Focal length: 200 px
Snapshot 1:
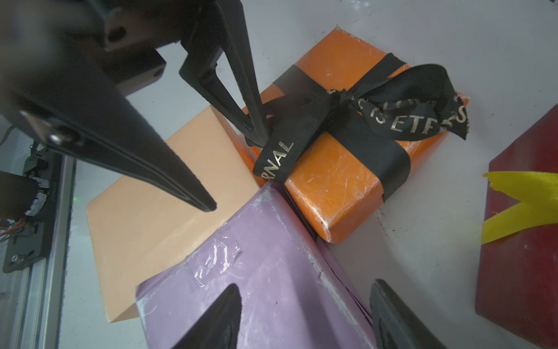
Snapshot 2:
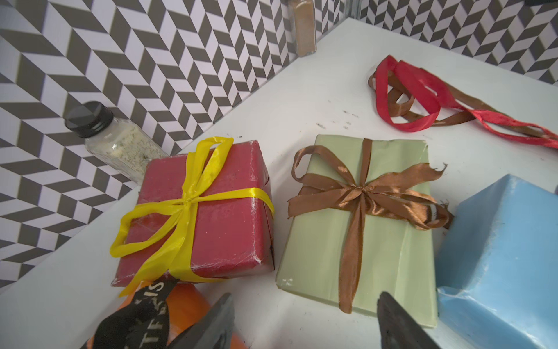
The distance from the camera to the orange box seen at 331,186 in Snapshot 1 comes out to 5.8 inches.
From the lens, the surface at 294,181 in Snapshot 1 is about 6.1 inches away.
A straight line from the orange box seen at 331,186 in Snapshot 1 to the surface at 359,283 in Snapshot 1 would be 4.0 inches long.
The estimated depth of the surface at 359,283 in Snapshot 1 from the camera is 7.3 inches.
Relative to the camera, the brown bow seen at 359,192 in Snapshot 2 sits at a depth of 7.6 inches.
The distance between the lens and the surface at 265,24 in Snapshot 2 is 14.6 inches.
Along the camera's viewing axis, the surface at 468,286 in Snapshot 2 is 5.9 inches out.
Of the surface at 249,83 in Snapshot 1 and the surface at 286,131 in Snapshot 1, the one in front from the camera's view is the surface at 249,83 in Snapshot 1.
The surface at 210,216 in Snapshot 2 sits 7.5 inches from the camera.
